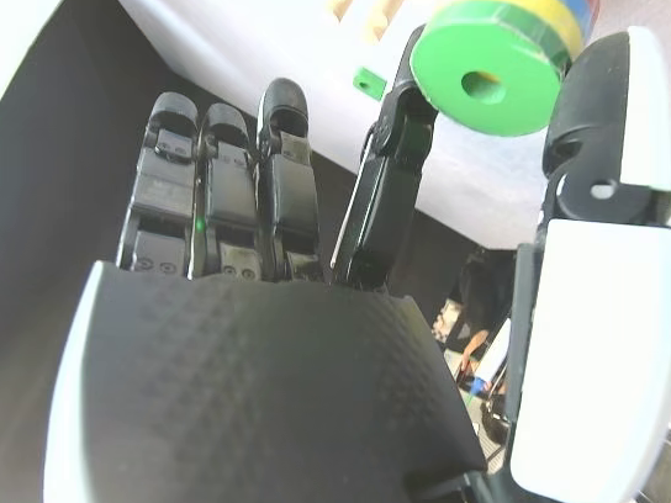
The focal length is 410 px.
- ok so pixel (46,323) and pixel (225,38), which one is further away from the camera in this shot
- pixel (46,323)
- ok so pixel (159,54) and pixel (417,279), which one is further away from the camera in this shot
- pixel (417,279)
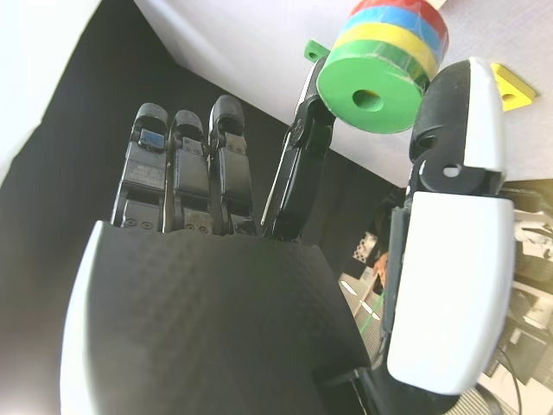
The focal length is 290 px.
- ok so pixel (364,205) and pixel (399,141), which one is further away from the camera in this shot
- pixel (364,205)
- ok so pixel (510,39) and pixel (207,32), which one is further away from the camera in this shot
- pixel (207,32)
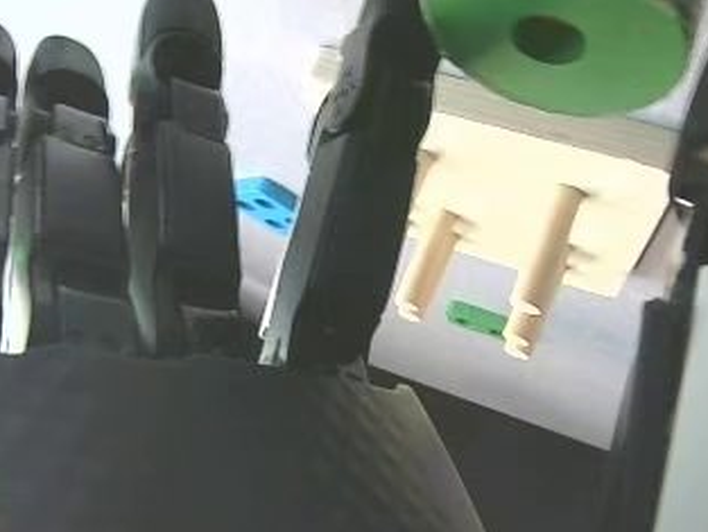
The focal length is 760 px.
- ok so pixel (491,388) and pixel (279,164), which one is further away from the camera in this shot
- pixel (491,388)
- ok so pixel (32,30) and pixel (564,189), which one is further away from the camera in this shot
- pixel (32,30)
